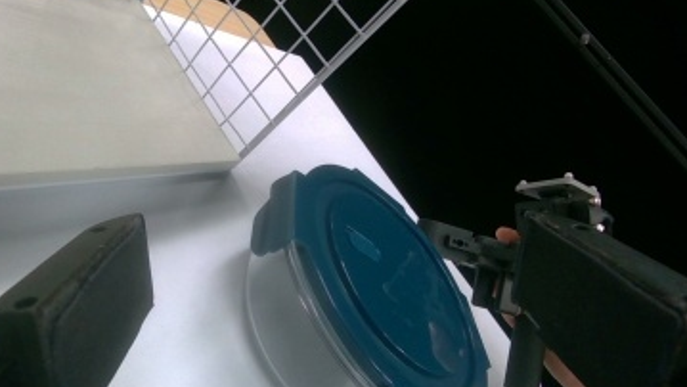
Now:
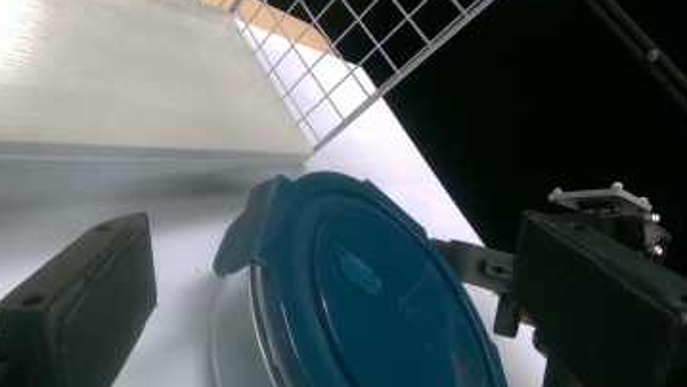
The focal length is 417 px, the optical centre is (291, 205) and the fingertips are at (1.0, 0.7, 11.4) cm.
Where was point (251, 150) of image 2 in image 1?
[171, 163]
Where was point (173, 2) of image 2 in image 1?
out of view
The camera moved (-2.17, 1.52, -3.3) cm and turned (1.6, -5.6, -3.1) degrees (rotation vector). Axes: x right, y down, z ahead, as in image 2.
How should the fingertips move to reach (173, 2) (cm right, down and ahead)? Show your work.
In image 1: out of view, so can't triangulate
Depth by eye ≈ 29.9 cm
Right of the camera = (x - centre x) * depth / focal length = (173 - 291) * 29.9 / 417 = -8.5 cm
Down from the camera = (y - centre y) * depth / focal length = (2 - 205) * 29.9 / 417 = -14.6 cm
Offset = (right, down, depth) - fingertips = (-8.5, -14.6, 29.9) - (1.0, 0.7, 11.4) = (-9.5, -15.3, 18.5) cm
Between the fingers? no
